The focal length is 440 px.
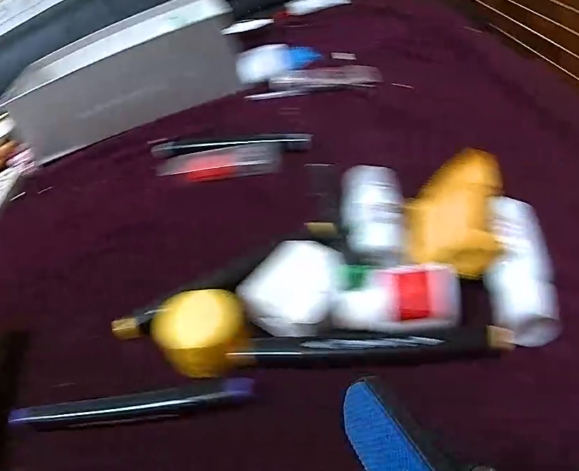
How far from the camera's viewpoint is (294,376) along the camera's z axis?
0.221 metres

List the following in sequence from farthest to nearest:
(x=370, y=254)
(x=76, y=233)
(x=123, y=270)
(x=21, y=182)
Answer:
(x=21, y=182) > (x=76, y=233) > (x=123, y=270) > (x=370, y=254)

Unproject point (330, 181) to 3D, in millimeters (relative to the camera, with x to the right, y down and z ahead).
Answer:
(31, -40, 331)

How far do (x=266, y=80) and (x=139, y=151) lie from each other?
157 mm

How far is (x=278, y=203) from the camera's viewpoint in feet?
1.069

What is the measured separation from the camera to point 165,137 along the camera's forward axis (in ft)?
1.436

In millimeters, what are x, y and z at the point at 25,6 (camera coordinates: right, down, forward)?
(-916, -893, 1286)

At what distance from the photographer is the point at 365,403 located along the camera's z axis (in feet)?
0.339

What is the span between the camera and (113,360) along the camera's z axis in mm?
249

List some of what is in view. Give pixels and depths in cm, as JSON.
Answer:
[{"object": "yellow cap", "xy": [201, 332], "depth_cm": 21.6}, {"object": "purple-capped pen", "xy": [136, 408], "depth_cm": 21.1}]

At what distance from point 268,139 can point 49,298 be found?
0.727ft

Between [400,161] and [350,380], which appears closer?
[350,380]

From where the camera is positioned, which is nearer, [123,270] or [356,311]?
[356,311]

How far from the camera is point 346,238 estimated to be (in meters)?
0.248

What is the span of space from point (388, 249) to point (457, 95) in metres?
0.228

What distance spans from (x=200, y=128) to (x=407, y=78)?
0.722 feet

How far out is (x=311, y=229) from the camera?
0.294m

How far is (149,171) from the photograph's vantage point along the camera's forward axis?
39.9cm
